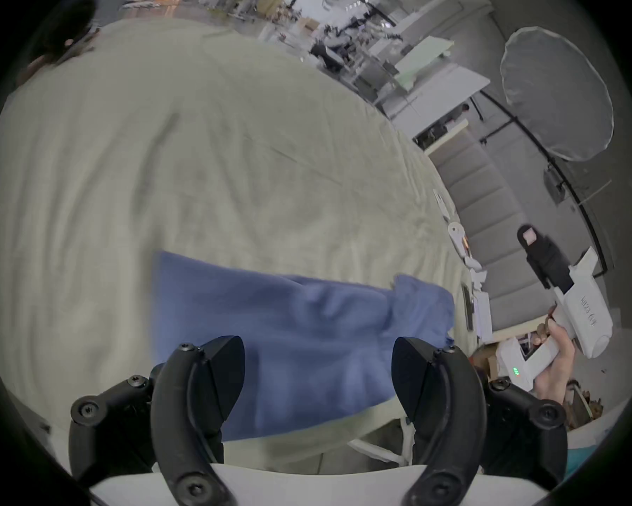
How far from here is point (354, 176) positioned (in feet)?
1.215

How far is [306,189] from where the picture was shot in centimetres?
27.3

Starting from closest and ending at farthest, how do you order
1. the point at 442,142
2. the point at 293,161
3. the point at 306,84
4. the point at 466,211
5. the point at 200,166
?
the point at 200,166, the point at 293,161, the point at 306,84, the point at 466,211, the point at 442,142

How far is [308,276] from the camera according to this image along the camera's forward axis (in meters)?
0.221

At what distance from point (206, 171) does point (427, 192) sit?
29.69 inches

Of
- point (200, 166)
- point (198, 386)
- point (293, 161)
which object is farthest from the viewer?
point (293, 161)

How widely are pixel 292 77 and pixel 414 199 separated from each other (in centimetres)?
51.5

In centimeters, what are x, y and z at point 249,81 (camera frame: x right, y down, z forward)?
(-14.4, -36.4, 30.6)

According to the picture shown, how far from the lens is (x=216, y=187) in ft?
0.628

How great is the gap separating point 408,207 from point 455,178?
0.752 meters

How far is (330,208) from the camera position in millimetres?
287

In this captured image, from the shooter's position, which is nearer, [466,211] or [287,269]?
[287,269]

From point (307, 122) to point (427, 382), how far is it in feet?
1.437

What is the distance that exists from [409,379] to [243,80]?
51.2 cm

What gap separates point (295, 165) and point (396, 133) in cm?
84.8

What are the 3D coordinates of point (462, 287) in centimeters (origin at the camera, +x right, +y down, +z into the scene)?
(48.5, 11.8, 54.3)

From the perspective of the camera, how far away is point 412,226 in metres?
0.454

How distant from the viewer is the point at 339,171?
1.130ft

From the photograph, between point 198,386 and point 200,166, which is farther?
point 200,166

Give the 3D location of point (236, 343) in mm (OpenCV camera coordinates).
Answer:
(-48, 54, 107)

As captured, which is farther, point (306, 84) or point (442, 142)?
point (442, 142)

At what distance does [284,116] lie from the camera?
31.7 cm

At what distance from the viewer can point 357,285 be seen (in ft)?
0.820
